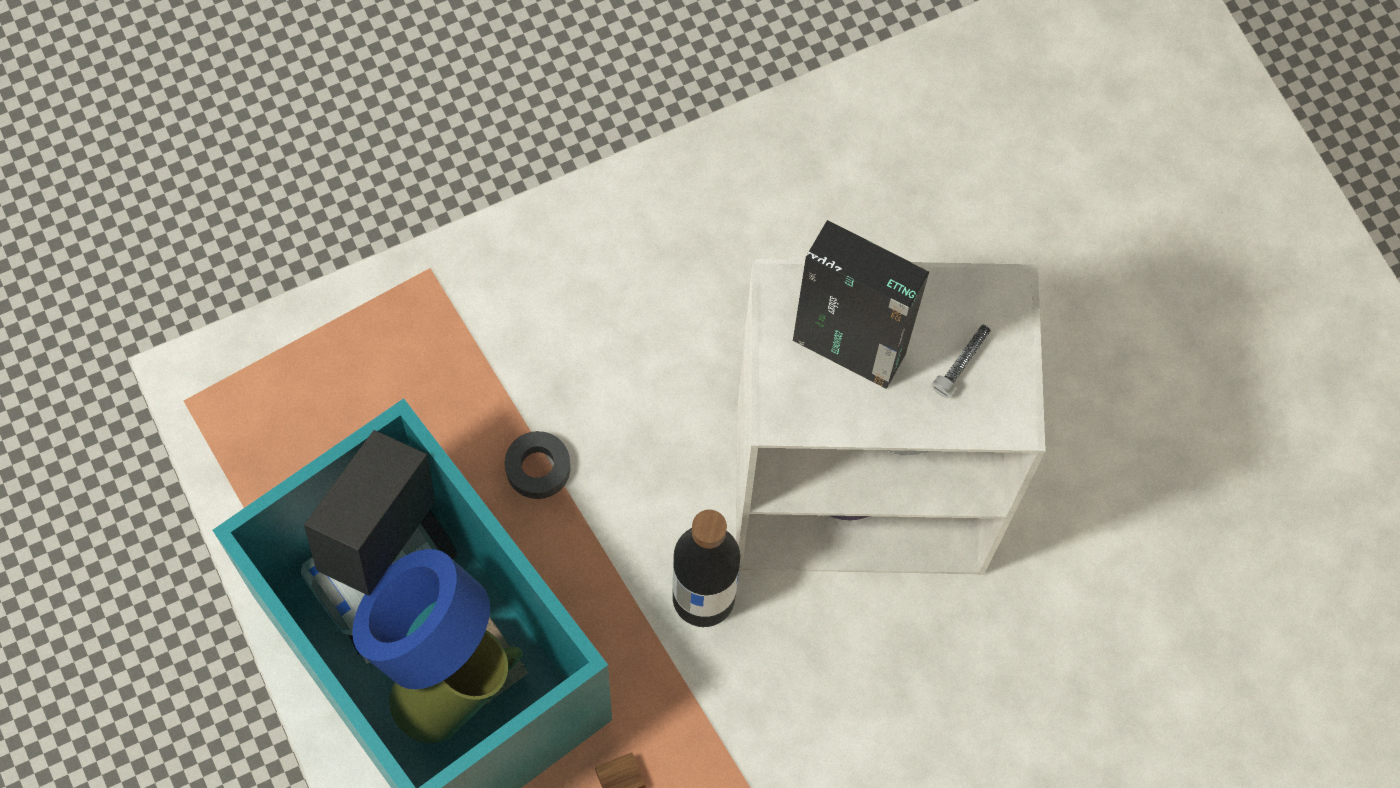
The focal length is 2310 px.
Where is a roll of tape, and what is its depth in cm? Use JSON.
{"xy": [537, 446], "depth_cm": 222.7}
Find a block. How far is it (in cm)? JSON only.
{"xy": [370, 512], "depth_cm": 196.0}
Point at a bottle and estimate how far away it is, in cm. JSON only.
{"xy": [705, 571], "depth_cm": 204.1}
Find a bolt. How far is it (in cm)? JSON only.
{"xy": [962, 361], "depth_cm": 187.8}
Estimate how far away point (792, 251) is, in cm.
232.6
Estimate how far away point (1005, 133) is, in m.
2.376
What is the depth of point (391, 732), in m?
2.144
